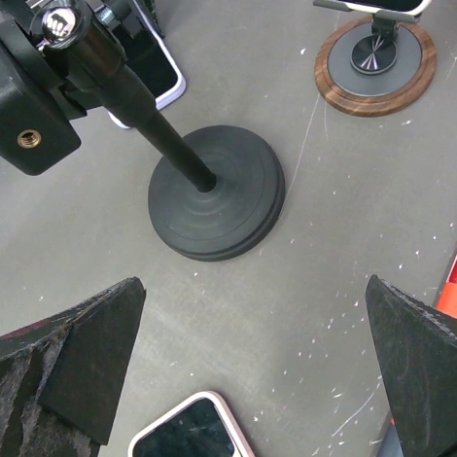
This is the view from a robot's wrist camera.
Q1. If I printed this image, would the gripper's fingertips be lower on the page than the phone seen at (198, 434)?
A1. no

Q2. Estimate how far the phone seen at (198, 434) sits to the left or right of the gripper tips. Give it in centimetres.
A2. left: 3.9 centimetres

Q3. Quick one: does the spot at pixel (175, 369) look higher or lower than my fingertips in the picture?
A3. lower

